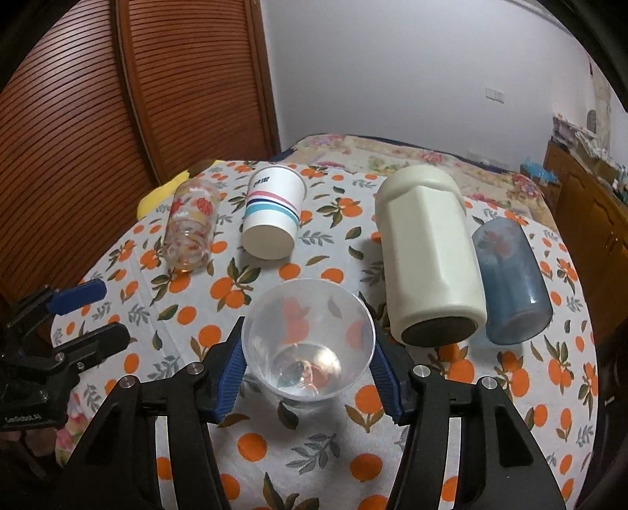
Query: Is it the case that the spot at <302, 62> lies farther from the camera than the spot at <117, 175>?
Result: yes
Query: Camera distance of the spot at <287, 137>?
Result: The depth of the spot at <287, 137> is 2.25 m.
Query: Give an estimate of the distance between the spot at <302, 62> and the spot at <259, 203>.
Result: The real-world distance between the spot at <302, 62> and the spot at <259, 203> is approximately 2.18 m.
